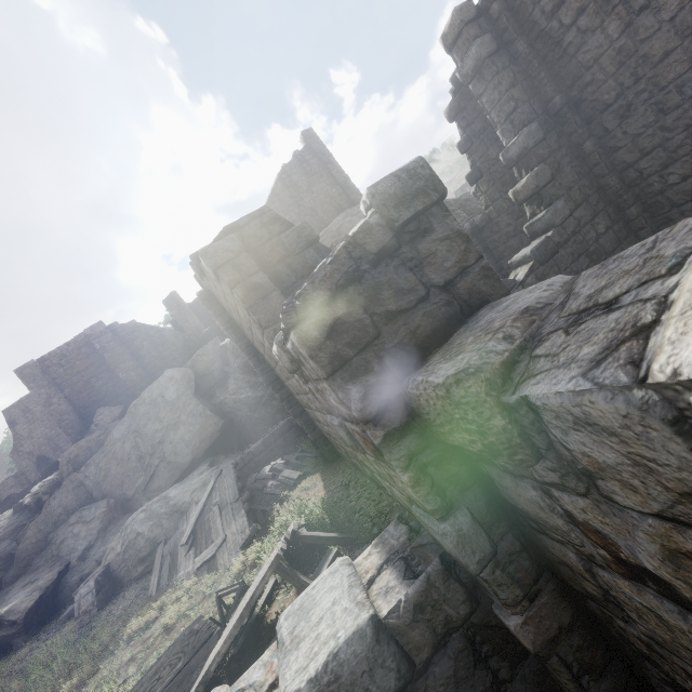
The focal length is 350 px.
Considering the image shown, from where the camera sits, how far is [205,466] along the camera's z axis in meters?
17.5

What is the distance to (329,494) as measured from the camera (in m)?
8.48

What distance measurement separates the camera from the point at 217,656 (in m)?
4.58

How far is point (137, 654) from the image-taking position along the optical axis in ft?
23.9

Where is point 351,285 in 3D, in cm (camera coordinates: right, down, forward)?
(3, -34, 196)

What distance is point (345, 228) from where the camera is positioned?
27188 millimetres

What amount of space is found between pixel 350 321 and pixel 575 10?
1030 cm

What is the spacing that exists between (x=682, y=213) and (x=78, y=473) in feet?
93.8

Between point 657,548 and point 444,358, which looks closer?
point 657,548

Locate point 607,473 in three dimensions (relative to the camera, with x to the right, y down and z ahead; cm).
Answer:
(79, 38, 104)

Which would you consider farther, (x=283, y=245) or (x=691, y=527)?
(x=283, y=245)

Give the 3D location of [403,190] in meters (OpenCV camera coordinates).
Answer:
(0.35, -0.94, 2.09)

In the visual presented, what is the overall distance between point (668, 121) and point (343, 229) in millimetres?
21506

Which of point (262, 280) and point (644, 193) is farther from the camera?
point (644, 193)

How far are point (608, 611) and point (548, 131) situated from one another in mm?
10343

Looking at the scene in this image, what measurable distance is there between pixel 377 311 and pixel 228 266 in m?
5.01

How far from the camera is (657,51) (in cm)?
692

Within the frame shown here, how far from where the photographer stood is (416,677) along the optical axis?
82.0 inches

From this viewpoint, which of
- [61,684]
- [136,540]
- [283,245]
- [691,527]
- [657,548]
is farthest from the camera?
[136,540]

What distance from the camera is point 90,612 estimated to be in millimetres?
11625

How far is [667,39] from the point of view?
6723mm

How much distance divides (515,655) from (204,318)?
3357 centimetres

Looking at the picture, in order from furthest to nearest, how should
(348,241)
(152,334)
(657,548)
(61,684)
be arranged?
1. (152,334)
2. (61,684)
3. (348,241)
4. (657,548)
